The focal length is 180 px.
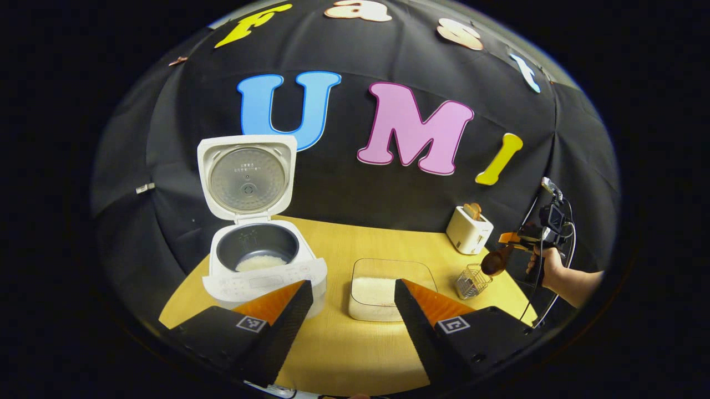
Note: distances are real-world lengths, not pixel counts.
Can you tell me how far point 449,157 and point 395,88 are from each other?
0.311m

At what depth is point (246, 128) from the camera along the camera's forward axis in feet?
1.477

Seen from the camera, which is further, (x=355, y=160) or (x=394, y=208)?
(x=394, y=208)

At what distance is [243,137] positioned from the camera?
314mm

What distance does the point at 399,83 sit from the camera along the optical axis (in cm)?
38.5

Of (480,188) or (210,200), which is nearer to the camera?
(210,200)

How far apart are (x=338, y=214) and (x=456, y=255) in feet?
1.768

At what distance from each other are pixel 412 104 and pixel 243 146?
464 mm

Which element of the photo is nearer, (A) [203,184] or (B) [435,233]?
(A) [203,184]

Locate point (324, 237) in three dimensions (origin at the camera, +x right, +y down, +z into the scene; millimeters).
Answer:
(-115, 142, 667)

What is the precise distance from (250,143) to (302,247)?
29.7 centimetres

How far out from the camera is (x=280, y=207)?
0.471 meters

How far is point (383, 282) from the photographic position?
18.56 inches

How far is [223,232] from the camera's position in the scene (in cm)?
36.7

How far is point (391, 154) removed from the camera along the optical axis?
533mm

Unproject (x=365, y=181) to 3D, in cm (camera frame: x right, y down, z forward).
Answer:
(3.7, -9.2, 60.4)

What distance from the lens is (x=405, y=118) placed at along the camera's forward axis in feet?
1.476
